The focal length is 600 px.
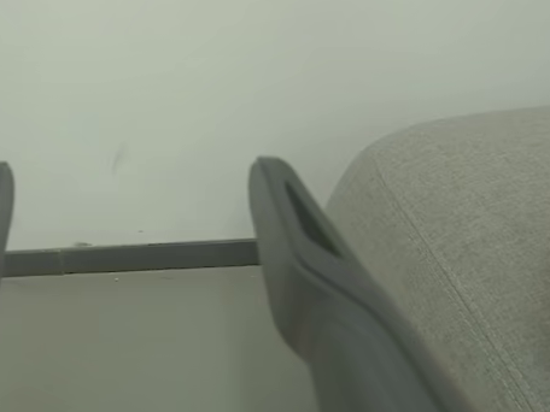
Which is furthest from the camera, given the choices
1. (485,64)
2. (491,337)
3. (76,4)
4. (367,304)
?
(485,64)

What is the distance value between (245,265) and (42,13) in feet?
1.600

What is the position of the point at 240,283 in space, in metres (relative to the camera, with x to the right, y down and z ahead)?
(-0.052, 0.118, 0.930)

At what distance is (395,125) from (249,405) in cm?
40.9

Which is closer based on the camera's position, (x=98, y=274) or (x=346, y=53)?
(x=346, y=53)

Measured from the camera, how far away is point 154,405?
0.730m

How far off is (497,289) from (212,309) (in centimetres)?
54.6

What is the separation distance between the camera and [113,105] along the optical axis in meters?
0.781

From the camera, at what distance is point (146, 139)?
0.818 meters

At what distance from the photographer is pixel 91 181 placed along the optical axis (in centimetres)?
83.8

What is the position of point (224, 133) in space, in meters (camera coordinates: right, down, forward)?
(-0.068, -0.101, 0.831)

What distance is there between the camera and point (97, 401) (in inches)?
28.53

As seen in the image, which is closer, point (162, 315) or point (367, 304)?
point (367, 304)

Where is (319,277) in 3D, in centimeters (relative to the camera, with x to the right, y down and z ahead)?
(0.6, 1.0, 8.9)

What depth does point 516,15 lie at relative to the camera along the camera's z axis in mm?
806

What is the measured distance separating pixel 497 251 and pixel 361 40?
447 mm

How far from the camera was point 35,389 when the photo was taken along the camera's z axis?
724mm

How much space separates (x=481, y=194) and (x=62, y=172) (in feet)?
1.882

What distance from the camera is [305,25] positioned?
2.523 ft

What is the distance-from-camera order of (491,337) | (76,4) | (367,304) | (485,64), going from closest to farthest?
1. (367,304)
2. (491,337)
3. (76,4)
4. (485,64)

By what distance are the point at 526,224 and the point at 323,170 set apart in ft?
1.567

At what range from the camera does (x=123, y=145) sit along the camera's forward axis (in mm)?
816

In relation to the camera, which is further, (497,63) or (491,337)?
(497,63)
